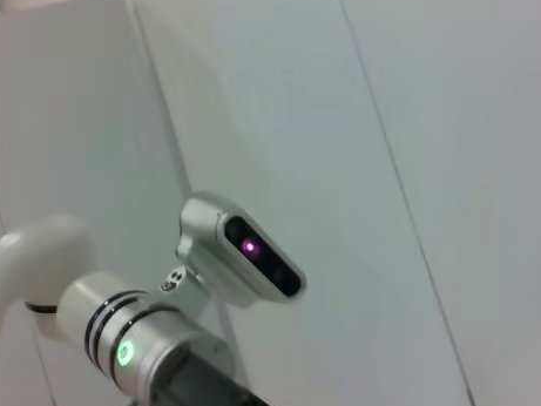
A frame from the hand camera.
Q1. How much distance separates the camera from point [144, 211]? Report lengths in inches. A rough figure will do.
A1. 62 in or so.

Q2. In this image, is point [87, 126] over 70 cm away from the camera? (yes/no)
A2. Yes

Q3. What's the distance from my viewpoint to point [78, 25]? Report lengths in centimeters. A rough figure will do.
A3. It's roughly 160 cm from the lens.

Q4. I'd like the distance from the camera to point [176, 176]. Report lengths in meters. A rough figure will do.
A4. Looks like 1.62 m.

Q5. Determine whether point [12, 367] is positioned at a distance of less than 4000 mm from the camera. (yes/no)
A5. Yes

